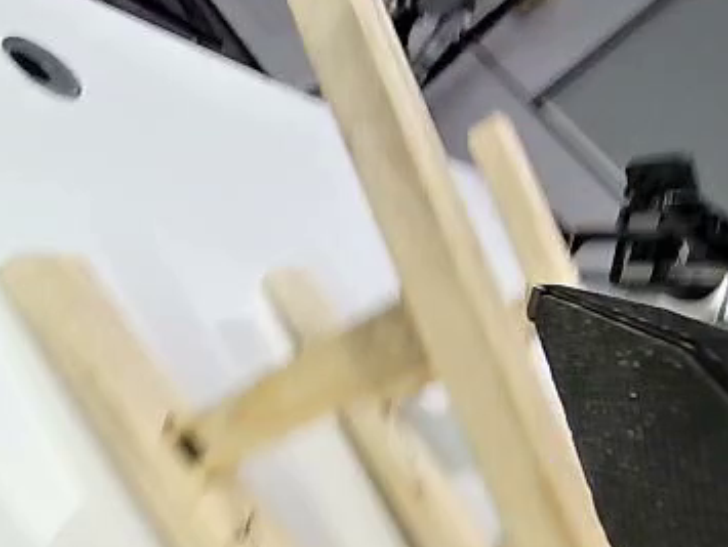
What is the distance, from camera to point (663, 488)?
0.08m

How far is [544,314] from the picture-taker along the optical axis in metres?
0.10

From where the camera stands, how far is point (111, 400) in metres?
0.25

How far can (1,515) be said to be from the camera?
199 millimetres

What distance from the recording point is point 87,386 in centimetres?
24.8

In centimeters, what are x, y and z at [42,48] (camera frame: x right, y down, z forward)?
(-22.6, -16.0, 40.2)

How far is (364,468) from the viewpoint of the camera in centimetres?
37.6

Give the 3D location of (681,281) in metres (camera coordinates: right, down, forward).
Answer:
(0.224, 0.005, 0.497)

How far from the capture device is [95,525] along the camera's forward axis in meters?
0.22

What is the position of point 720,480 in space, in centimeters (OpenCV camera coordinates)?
(3.4, 2.0, 6.9)

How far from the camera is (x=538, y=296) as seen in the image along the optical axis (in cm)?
10.5

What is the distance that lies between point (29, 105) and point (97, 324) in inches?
6.89

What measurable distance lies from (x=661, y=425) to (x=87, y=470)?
8.65 inches

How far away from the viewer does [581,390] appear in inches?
3.66

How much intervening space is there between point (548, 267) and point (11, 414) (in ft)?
0.92
